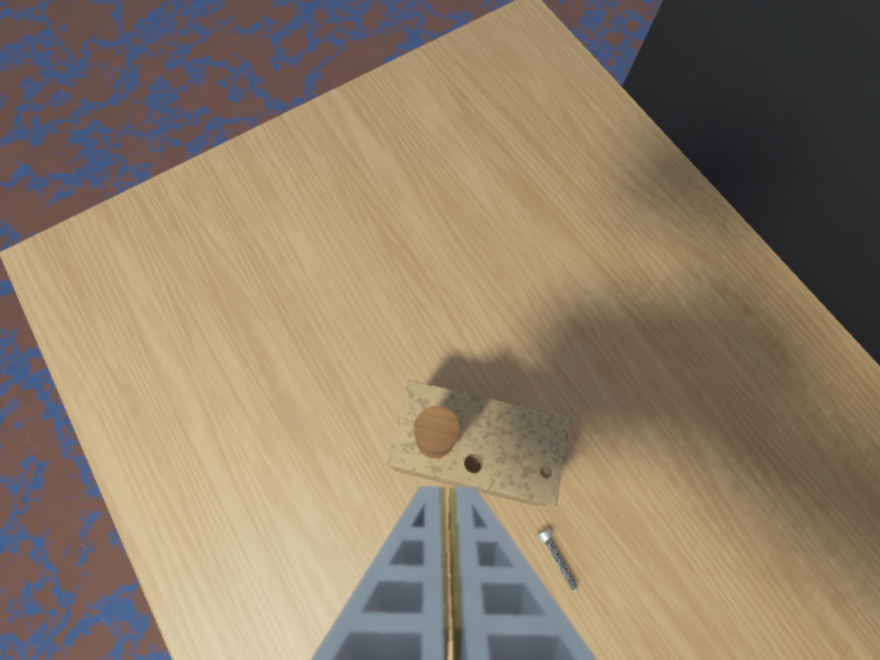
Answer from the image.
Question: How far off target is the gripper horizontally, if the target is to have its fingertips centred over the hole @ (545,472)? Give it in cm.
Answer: 6.0

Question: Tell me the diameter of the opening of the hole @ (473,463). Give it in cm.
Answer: 1.0

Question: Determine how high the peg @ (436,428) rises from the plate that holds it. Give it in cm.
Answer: 4.2

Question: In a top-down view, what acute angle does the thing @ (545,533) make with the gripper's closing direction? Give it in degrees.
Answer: 61

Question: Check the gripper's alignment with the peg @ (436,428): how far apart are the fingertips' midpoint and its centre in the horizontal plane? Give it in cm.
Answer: 3.1

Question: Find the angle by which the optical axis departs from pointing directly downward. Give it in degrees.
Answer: 19

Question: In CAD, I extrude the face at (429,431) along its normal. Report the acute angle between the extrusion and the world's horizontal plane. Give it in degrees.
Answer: 90

